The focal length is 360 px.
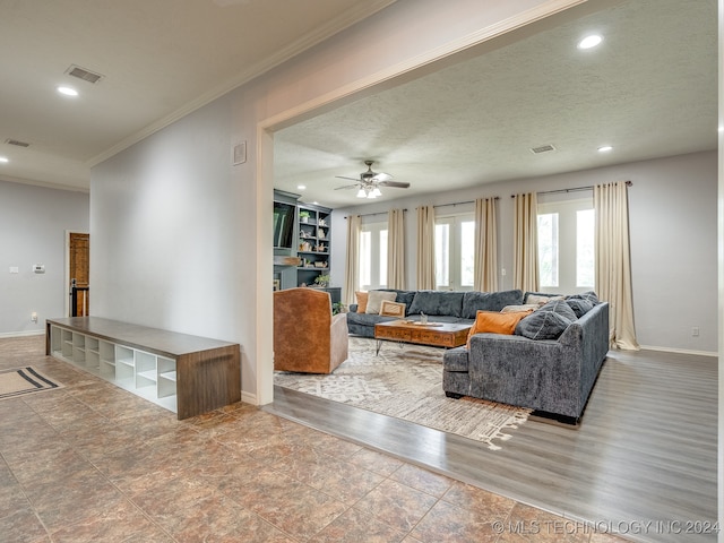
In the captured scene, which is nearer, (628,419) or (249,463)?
(249,463)

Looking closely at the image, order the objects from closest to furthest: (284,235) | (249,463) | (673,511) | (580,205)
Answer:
(673,511) < (249,463) < (580,205) < (284,235)

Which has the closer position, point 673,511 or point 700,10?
point 673,511

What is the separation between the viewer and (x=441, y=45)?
204 centimetres

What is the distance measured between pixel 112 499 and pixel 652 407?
3.99 m

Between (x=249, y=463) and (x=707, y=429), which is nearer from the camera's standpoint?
(x=249, y=463)

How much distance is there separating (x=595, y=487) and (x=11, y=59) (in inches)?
202

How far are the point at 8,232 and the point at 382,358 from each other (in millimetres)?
7155

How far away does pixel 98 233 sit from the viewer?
543 cm

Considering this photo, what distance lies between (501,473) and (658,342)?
5.13 meters

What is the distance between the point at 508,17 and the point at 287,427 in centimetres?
290

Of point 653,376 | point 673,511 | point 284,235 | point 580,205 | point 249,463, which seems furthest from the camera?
point 284,235

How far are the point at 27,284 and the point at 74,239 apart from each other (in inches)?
45.4

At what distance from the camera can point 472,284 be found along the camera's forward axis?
7387 millimetres

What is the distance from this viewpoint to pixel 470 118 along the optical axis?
13.4 ft

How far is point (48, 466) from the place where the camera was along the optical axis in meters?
2.13

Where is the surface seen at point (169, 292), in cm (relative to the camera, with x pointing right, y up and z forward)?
(-217, -24, 407)

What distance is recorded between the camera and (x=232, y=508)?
174 cm

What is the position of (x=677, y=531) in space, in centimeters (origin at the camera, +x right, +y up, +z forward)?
(139, -114, 159)

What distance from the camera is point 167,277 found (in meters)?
4.09

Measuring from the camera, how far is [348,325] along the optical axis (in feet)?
22.0

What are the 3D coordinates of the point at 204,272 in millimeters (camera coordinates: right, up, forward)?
(-1580, -6, 3615)

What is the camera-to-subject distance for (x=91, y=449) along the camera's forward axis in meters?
2.34
